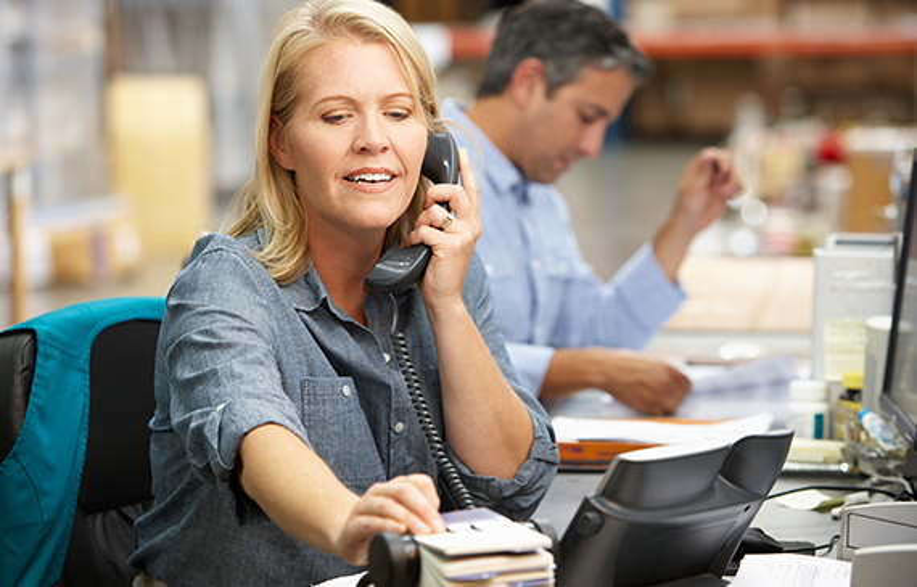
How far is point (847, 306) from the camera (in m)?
3.157
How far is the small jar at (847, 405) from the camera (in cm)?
309.3
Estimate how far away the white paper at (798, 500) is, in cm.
289.9
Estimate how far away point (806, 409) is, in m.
3.125
